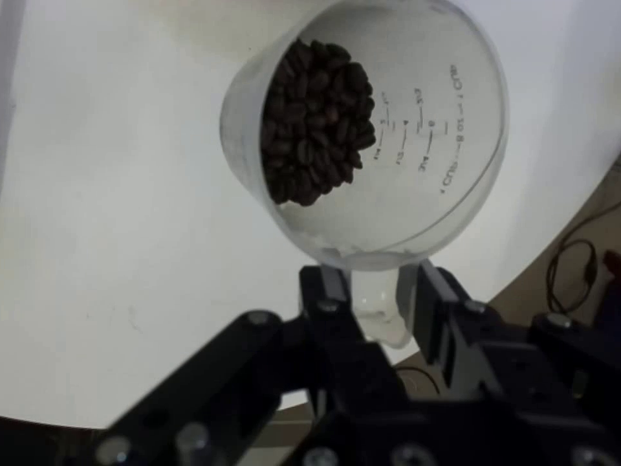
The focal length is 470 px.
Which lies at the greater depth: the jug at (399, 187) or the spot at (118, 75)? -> The spot at (118, 75)
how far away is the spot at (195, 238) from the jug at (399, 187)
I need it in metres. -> 0.271 metres
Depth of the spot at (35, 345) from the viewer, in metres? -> 0.421 metres
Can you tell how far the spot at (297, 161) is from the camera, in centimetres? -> 20.0 centimetres
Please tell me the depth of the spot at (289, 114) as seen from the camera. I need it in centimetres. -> 18.9 centimetres
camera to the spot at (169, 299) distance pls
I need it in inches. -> 17.3 inches
